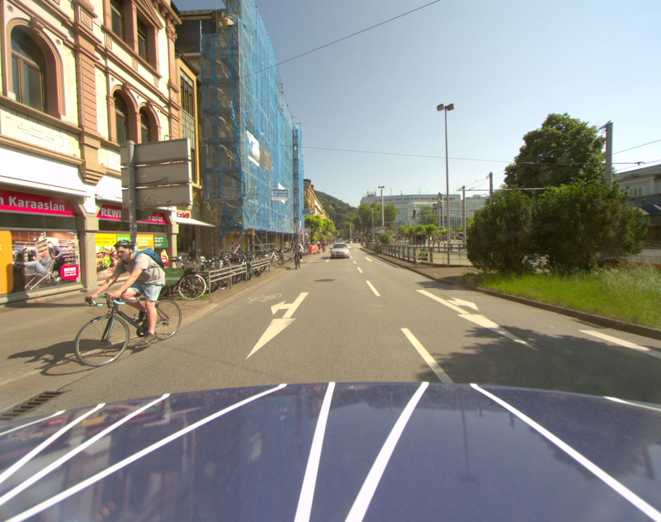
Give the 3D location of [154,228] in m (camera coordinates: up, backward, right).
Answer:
(1.62, -13.76, -8.77)

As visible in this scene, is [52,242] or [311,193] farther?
[311,193]

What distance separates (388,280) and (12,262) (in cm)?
1156

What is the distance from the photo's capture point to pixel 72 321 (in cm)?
641

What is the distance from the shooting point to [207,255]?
1966cm

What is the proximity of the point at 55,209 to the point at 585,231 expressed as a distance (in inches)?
625

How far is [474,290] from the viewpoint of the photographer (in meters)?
8.59

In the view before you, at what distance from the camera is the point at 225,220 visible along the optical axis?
1915cm

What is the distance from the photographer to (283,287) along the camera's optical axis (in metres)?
11.0

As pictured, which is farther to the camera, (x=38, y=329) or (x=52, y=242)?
(x=52, y=242)

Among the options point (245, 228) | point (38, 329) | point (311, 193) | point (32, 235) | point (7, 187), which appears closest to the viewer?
point (38, 329)

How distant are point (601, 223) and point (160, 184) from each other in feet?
41.1

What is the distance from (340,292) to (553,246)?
6907mm

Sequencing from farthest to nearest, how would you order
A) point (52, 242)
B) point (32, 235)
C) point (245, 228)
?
point (245, 228), point (52, 242), point (32, 235)

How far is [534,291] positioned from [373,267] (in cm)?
1066

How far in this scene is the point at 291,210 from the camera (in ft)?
115

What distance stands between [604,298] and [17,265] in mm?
14055

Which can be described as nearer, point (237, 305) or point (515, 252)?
point (237, 305)

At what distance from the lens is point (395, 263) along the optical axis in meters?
19.2

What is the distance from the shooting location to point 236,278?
10078 mm

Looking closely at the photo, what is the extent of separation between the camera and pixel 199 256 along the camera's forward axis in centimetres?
1916

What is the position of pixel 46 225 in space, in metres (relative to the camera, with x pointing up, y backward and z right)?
(1.19, -9.19, -9.45)

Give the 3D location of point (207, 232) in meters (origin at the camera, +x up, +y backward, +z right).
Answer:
(2.05, -19.52, -8.73)
